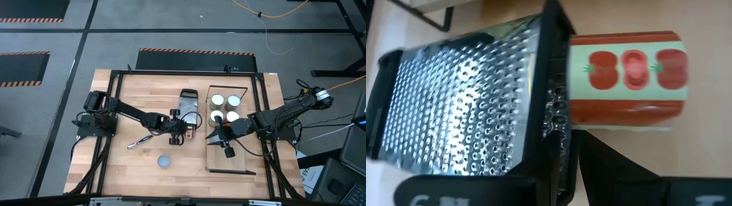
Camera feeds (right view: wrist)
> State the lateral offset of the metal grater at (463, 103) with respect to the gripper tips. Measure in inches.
Left by 2.7in
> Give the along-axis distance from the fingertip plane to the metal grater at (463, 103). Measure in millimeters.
Approx. 21mm
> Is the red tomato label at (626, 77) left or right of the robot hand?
Right
